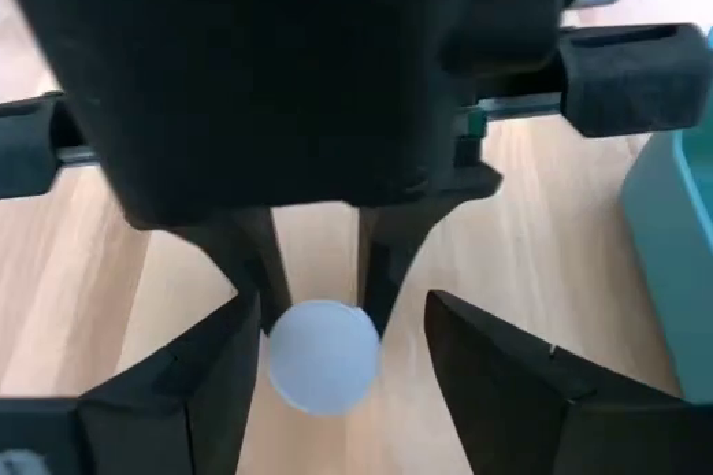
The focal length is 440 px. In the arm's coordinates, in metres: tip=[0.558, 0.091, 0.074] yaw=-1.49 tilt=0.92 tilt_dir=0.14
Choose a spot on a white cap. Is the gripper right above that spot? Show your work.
White cap: at (322, 352)
Spot straight below the gripper: (342, 305)
Error right in the picture ≈ -0.005 m
Error up in the picture ≈ -0.013 m
Picture right, in the arm's axes = (cos(yaw), sin(yaw)) = (cos(-1.49), sin(-1.49)) = (0.081, -0.997)
Picture up, in the arm's axes = (-sin(yaw), cos(yaw)) = (0.997, 0.081)
Move = error right * picture right + error up * picture up = -0.005 * (0.081, -0.997) + (-0.013) * (0.997, 0.081) = (-0.013, 0.004) m
Goal = tip + move = (0.558, 0.091) + (-0.013, 0.004) = (0.545, 0.095) m
Length of the move = sqrt((-0.013)^2 + 0.004^2) = 0.014 m
Lined up (within 0.02 m)? 0.014 < 0.02, so yes
